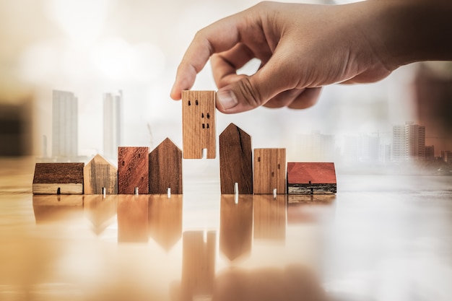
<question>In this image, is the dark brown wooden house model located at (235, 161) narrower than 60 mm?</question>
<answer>yep</answer>
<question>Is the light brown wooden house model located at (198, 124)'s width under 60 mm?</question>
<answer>yep</answer>
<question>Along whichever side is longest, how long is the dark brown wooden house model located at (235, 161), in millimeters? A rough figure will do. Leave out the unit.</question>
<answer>55</answer>
